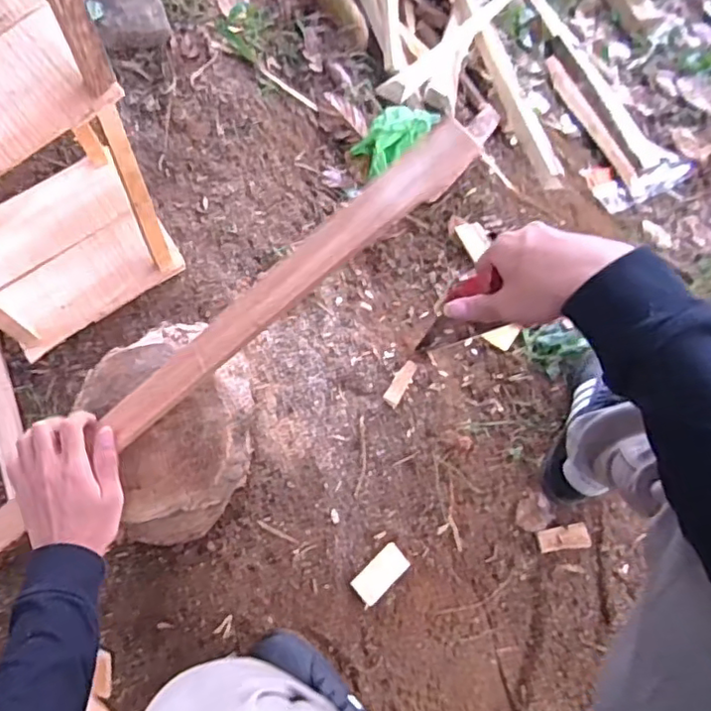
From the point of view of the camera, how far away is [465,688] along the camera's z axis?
73.1 centimetres

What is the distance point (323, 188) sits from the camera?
1021 millimetres

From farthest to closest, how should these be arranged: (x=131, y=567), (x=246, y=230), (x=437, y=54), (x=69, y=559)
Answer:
(x=437, y=54)
(x=246, y=230)
(x=131, y=567)
(x=69, y=559)

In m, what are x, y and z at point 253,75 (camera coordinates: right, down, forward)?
(-0.176, -0.462, 1.027)

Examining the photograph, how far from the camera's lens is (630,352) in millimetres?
385

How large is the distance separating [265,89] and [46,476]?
77.5cm

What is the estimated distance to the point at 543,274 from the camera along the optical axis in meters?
0.420

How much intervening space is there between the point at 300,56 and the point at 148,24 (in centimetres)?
30.3

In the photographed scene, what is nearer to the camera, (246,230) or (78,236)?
(78,236)

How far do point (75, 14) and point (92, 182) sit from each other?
0.425m

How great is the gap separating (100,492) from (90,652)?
0.138 metres

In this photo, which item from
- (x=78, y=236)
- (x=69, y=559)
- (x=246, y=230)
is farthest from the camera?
(x=246, y=230)

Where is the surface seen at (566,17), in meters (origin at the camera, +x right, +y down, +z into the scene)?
(0.508, -0.825, 1.629)

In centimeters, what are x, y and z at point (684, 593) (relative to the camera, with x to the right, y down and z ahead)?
(22.1, 16.4, 42.0)

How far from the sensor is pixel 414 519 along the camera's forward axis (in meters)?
0.770

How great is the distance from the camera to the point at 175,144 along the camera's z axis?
88.6 centimetres

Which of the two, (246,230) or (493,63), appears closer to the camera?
(246,230)

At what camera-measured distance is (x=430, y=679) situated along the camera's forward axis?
2.362ft

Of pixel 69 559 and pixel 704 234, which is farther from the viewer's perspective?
pixel 704 234

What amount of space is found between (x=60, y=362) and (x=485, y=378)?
2.008 feet

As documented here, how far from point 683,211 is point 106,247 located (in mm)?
1237

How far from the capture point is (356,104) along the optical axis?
112.2 centimetres

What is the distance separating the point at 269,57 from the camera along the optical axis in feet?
3.475
